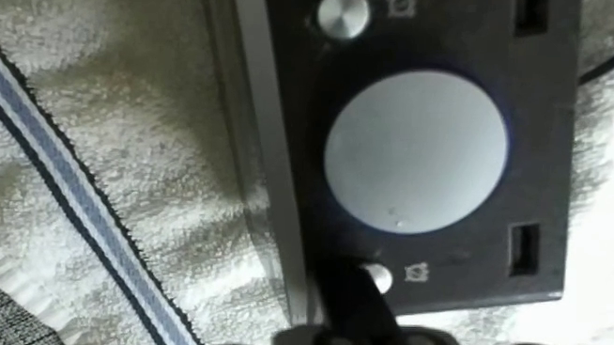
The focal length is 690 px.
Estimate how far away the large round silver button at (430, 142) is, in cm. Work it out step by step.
Physical size ≈ 3.8 cm
Endpoints: (335, 197), (496, 106)
Size in pixels = √((496 - 335)² + (197 - 106)²) = 185 px
Depth = focal length × physical size / size in pixels = 690 × 3.8 / 185 = 14.2 cm
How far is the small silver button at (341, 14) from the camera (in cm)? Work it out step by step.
Physical size ≈ 1.1 cm
Endpoints: (316, 14), (370, 14)
Size in pixels = 370 - 316 = 54 px
Depth = focal length × physical size / size in pixels = 690 × 1.1 / 54 = 14.1 cm
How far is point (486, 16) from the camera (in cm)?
13.7
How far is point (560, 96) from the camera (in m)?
0.14
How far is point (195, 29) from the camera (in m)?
0.21
